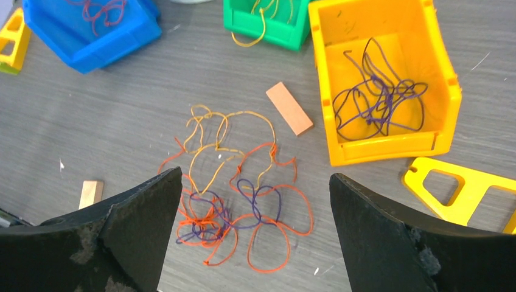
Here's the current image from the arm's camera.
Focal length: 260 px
Looking at this image, is the yellow bin at pixel (398,21) placed to the right or the left of the blue bin at pixel (86,51)?
=> right
Is the small wooden block at pixel (296,118) skinnier than 4 cm?
=> yes
Which way must the yellow bin at pixel (398,21) move to reach the small wooden block at pixel (296,118), left or right?
=> left
